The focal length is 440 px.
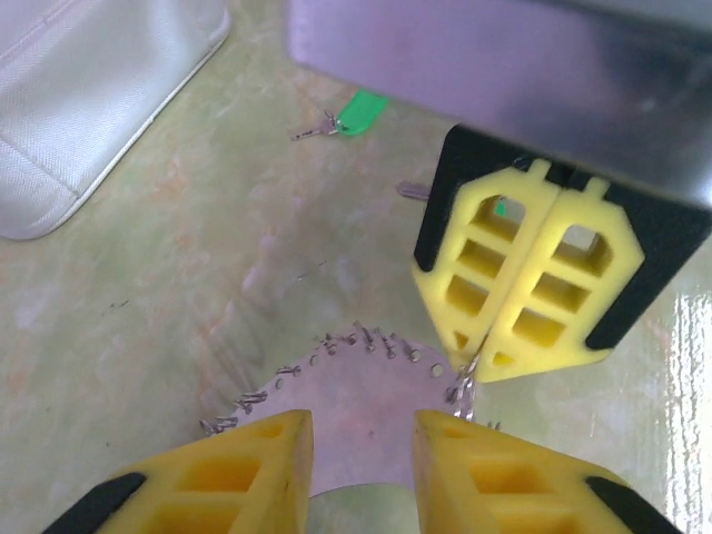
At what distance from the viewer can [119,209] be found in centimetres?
29.4

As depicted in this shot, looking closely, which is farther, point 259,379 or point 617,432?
point 259,379

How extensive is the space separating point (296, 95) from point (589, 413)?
0.857 feet

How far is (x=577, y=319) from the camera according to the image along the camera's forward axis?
0.097 m

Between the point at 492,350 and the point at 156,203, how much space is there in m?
0.251

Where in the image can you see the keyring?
[378, 412]

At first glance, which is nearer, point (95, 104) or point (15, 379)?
point (15, 379)

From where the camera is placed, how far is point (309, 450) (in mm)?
92

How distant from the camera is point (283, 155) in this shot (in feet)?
0.926

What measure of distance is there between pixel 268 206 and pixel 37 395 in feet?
0.548

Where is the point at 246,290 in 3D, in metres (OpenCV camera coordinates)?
(-0.061, 0.013, 0.241)

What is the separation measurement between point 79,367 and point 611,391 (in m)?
0.268

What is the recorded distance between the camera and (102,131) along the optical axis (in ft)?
0.973

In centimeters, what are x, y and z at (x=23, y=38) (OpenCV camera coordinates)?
(-19.0, -13.0, 24.8)

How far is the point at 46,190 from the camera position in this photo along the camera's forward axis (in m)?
0.282

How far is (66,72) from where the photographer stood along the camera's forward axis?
265 millimetres

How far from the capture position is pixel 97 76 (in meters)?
0.281

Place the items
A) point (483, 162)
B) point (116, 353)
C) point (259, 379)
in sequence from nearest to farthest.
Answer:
point (483, 162) < point (259, 379) < point (116, 353)
